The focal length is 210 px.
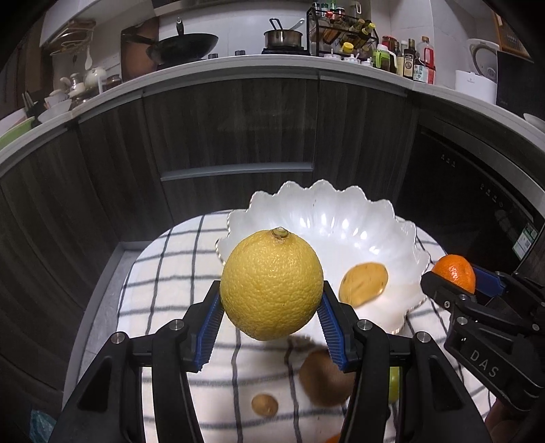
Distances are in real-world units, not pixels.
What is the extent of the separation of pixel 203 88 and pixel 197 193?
0.40 m

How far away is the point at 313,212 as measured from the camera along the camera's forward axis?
14.63 inches

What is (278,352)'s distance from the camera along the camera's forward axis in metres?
0.21

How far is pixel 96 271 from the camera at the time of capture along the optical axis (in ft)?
2.34

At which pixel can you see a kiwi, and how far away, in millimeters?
(324, 378), 151 millimeters

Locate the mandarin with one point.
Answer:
[455, 273]

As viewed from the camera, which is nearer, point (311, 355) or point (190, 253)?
point (311, 355)

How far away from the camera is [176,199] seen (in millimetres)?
792

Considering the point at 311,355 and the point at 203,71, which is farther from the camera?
the point at 203,71

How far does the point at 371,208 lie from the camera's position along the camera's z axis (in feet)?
1.09

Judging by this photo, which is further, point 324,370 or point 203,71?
point 203,71

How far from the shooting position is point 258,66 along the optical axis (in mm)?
487

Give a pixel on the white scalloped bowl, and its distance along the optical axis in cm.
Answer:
(354, 218), 34.8 cm

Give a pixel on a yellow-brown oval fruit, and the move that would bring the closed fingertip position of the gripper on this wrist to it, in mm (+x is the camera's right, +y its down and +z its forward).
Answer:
[363,283], offset (117, 30, 107)

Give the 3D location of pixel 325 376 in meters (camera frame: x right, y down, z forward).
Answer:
(0.050, 0.131, 0.152)

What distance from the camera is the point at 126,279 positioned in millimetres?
284

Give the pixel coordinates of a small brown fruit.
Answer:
[265,405]

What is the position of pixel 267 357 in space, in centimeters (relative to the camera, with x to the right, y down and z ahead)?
(-0.3, 14.3, 20.6)

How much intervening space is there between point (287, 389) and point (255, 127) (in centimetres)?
69.2

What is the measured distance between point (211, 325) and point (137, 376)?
4.1 cm

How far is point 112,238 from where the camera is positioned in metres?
0.86

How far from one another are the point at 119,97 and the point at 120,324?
2.406ft

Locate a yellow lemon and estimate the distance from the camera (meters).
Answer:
(271, 285), 0.079 meters
